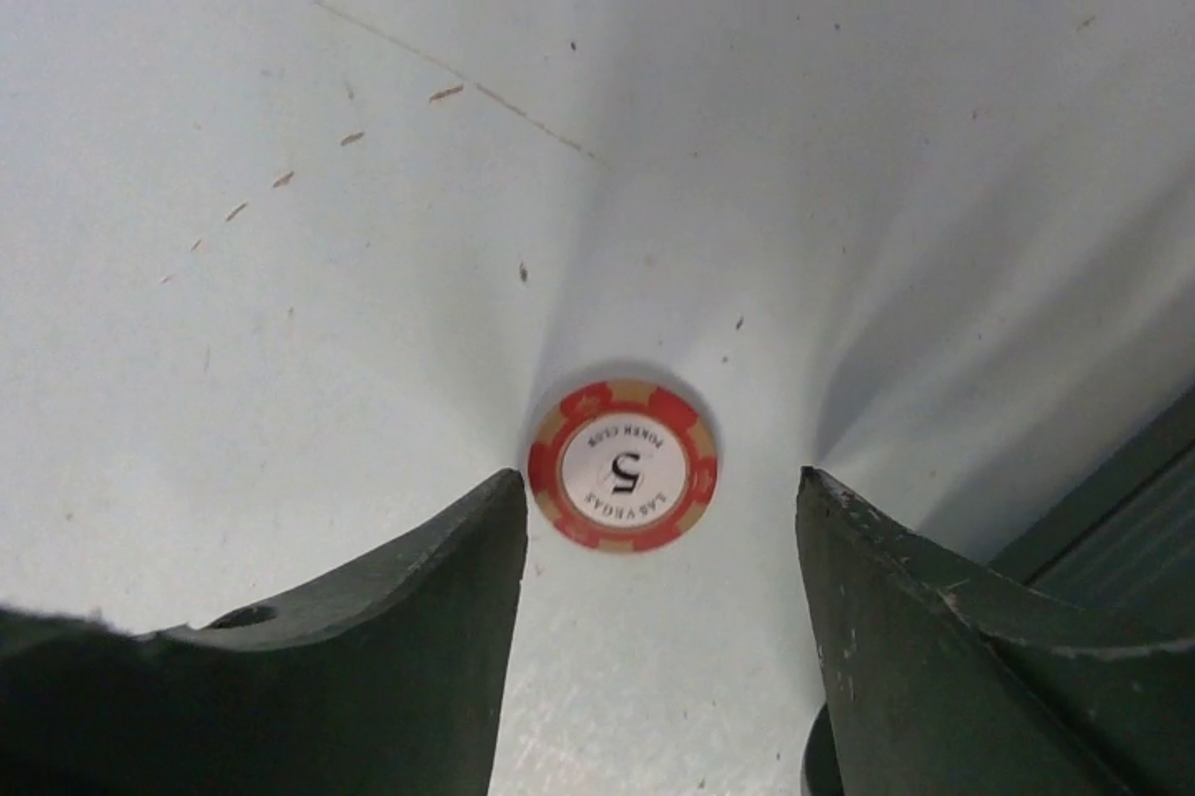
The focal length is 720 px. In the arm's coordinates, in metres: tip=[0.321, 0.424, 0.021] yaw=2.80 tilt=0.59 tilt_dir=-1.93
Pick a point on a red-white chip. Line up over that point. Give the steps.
Red-white chip: at (619, 468)
Spot straight below the gripper: (660, 473)
Gap right in the image ≈ -0.009 m
Gap up in the image ≈ 0.001 m
Image right, in the arm's axes = (cos(yaw), sin(yaw)) = (cos(2.80), sin(2.80)) = (-0.942, 0.335)
Image up, in the arm's axes = (-sin(yaw), cos(yaw)) = (-0.335, -0.942)
Move = gap right × image right + gap up × image up = -0.009 × (-0.942, 0.335) + 0.001 × (-0.335, -0.942) = (0.008, -0.004) m
Goal = tip + move = (0.321, 0.424) + (0.008, -0.004) = (0.329, 0.420) m
Length of the move = √(0.008² + (-0.004)²) = 0.009 m
Lined up already (within 0.02 m)? 0.009 < 0.02, so yes
